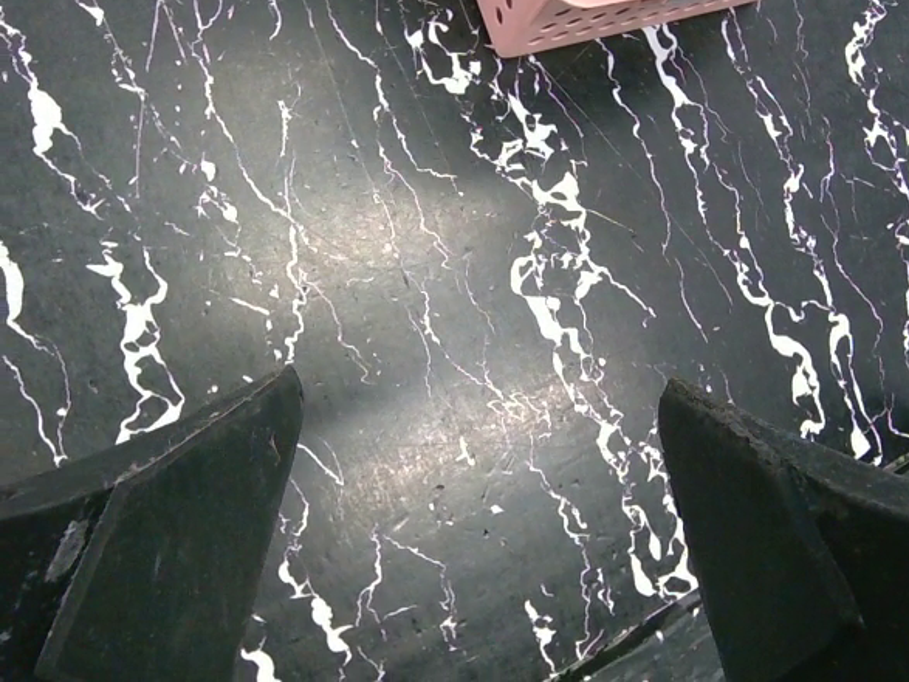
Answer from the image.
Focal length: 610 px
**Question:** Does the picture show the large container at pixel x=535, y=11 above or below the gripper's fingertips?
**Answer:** The large container at pixel x=535, y=11 appears above the gripper's fingertips in the picture.

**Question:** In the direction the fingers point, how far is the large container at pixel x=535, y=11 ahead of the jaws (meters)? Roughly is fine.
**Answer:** 0.20 m more.

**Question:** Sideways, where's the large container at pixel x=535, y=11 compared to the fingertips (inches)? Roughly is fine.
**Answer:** Just about 1 in right.

